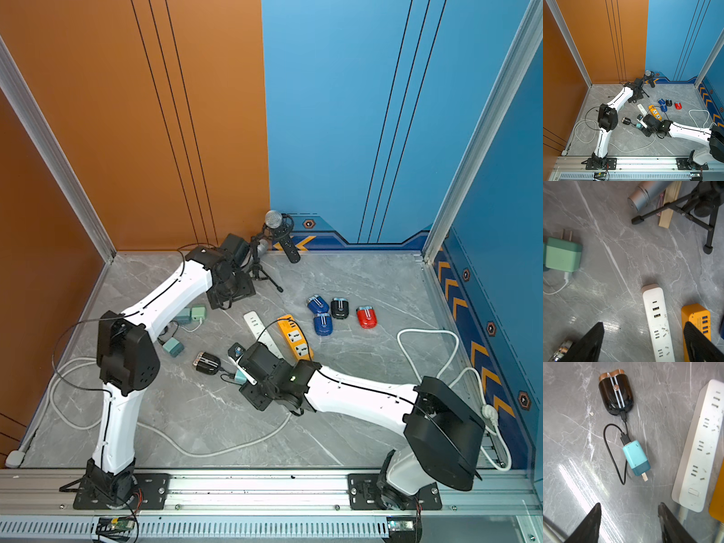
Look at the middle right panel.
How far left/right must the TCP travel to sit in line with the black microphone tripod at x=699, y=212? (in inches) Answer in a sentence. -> The side offset from the fingertips to the black microphone tripod at x=699, y=212 works out to 2.9 inches right.
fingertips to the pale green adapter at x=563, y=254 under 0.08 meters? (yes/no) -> no
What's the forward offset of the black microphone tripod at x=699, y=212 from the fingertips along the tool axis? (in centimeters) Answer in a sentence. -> Depth-wise, along the approach, the black microphone tripod at x=699, y=212 lies in front of the fingers by 9.2 centimeters.
